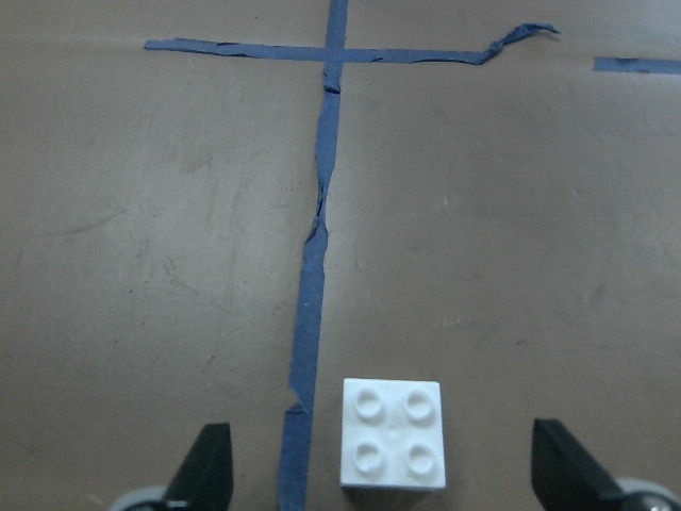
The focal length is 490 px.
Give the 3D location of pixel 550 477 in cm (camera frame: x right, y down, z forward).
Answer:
(5.6, 6.0, 13.3)

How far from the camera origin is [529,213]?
21.4 cm

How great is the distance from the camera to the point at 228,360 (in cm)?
18.6

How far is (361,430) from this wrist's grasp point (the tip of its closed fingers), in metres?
0.009

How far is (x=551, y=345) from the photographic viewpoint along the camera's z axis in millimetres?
187

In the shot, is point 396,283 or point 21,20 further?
point 21,20

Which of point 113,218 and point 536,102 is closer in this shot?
point 113,218

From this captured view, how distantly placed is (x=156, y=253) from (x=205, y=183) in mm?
39

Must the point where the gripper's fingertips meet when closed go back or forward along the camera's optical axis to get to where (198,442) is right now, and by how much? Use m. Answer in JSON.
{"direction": "back", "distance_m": 0.027}

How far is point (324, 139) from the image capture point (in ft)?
0.769

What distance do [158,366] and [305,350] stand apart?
0.055 meters

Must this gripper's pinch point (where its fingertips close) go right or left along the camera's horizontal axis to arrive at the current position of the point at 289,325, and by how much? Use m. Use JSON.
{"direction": "left", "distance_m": 0.032}

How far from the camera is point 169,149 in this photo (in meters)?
0.232

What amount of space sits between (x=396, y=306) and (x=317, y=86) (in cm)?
12.3

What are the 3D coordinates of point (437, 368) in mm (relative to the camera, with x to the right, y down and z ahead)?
(35, 42, 184)

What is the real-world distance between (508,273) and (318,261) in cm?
7.7

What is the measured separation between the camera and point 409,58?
258 millimetres

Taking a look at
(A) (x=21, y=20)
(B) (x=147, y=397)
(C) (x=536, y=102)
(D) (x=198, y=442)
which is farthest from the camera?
(A) (x=21, y=20)

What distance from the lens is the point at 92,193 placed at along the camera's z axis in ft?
0.726

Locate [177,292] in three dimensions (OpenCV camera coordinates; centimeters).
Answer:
(-6.7, 1.5, 19.9)

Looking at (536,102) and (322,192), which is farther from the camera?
(536,102)

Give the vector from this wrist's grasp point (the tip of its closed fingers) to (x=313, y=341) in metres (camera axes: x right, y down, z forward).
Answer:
(-0.023, -0.025, 0.029)

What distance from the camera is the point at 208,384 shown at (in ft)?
0.597

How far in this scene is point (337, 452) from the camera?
0.561 ft

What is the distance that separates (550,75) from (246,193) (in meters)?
0.165

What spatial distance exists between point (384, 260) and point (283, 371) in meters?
0.060

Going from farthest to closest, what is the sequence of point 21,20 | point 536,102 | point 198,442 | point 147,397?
point 21,20 > point 536,102 > point 147,397 > point 198,442
